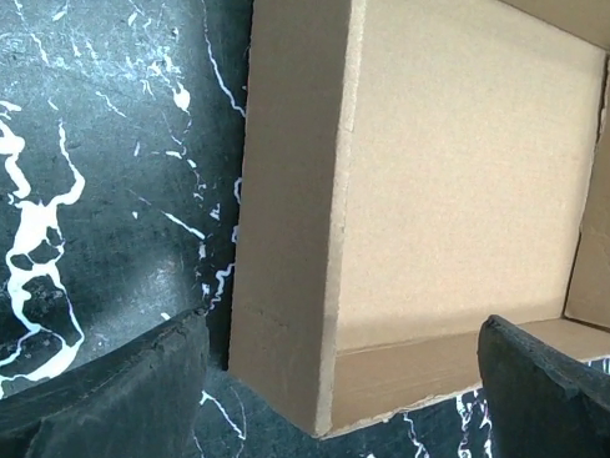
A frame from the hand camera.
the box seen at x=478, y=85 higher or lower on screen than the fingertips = higher
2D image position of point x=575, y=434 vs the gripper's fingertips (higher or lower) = lower
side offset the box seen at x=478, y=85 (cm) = 6.8 to the right
